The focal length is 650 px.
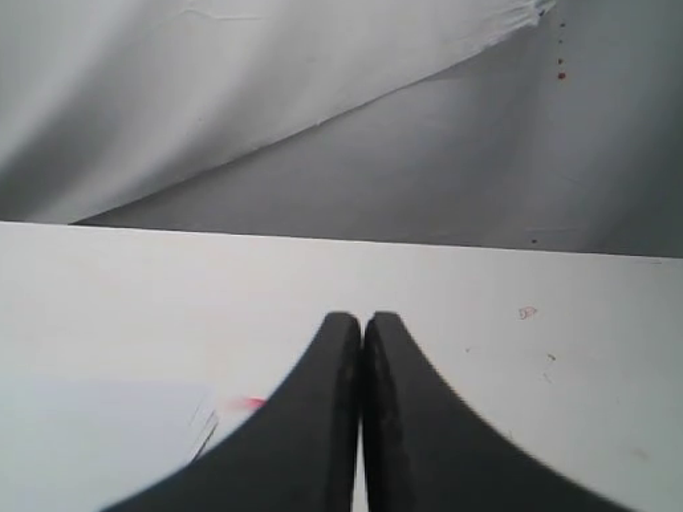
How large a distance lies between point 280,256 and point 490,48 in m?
0.40

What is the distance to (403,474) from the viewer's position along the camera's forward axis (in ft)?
0.22

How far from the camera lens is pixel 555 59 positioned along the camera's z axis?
835 mm

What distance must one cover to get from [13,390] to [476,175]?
645 mm

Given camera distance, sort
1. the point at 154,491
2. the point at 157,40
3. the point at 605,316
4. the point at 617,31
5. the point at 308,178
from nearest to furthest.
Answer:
the point at 154,491
the point at 605,316
the point at 617,31
the point at 157,40
the point at 308,178

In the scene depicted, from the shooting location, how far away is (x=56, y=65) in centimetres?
92.1

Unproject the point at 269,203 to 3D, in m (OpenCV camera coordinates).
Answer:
(-0.109, -0.080, 0.994)

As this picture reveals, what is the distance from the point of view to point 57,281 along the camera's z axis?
65.2 centimetres

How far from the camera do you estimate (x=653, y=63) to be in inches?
32.01

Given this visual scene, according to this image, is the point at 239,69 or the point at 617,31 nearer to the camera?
the point at 617,31

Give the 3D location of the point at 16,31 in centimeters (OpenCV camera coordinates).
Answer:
(-45.0, -31.2, 90.5)

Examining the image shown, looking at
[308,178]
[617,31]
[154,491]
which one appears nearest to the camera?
[154,491]

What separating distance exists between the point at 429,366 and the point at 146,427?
39.1 centimetres

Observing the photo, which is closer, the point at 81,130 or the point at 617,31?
the point at 617,31

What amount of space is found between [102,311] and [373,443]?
54.6 cm

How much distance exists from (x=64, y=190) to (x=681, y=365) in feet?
2.94

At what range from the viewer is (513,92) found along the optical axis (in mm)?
860

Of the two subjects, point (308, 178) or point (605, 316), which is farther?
point (308, 178)

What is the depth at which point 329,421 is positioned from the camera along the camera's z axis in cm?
8.0

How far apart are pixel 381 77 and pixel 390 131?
0.08 metres

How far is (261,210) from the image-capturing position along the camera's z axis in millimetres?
1002

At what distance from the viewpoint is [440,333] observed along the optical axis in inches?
21.66

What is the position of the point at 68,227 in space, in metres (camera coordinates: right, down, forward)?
(-0.324, -0.035, 0.786)
